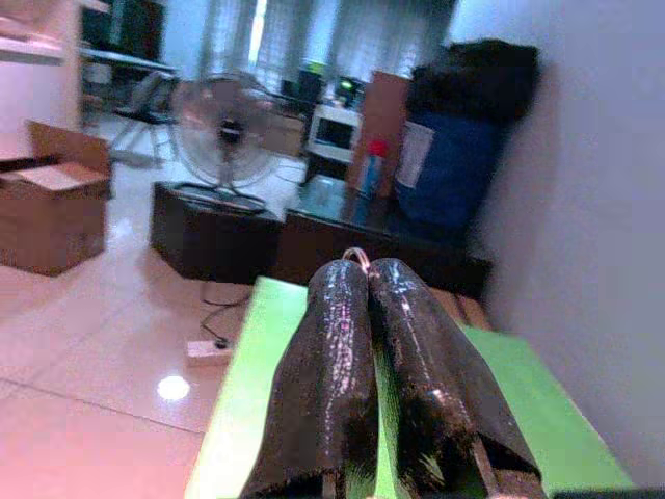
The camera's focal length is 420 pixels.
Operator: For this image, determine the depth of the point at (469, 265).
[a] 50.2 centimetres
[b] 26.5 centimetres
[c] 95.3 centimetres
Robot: c
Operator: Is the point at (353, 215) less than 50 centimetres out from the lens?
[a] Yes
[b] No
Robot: b
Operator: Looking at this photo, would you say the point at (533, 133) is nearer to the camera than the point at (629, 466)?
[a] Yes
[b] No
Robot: b
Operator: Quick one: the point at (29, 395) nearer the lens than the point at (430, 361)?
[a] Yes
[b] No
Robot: b
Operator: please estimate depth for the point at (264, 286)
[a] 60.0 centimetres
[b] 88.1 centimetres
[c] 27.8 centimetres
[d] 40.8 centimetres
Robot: a
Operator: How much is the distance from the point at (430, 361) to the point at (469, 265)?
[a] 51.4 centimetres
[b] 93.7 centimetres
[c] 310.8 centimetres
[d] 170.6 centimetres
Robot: b
